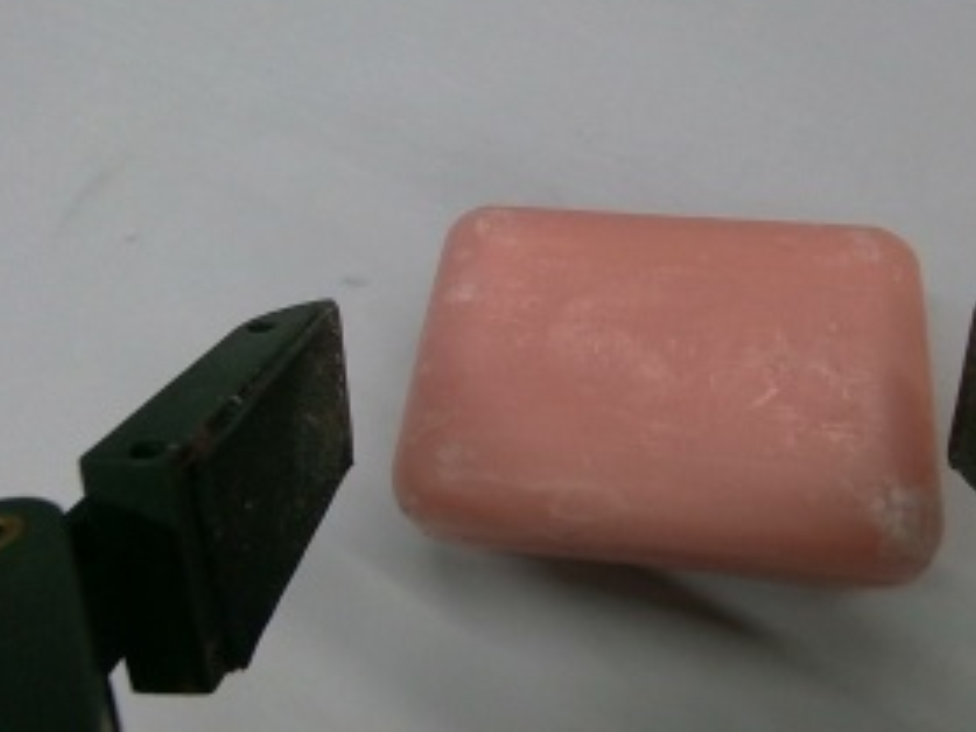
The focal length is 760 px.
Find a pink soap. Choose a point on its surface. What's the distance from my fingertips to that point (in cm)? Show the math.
Where the fingertips would meet: at (646, 355), depth ≈ 11.2 cm
Pink soap: at (666, 415), depth ≈ 10.6 cm
Ahead = object depth - fingertip depth = 10.6 - 11.2 = -0.6 cm
Right of the fingertips ≈ 0.2 cm
Down from the fingertips ≈ 0.8 cm
Distance = √(ahead² + right² + down²) = √((-0.6)² + 0.2² + 0.8²) = 1.0 cm
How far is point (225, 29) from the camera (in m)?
0.194
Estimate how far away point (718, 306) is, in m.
0.112
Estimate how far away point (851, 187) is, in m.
0.155
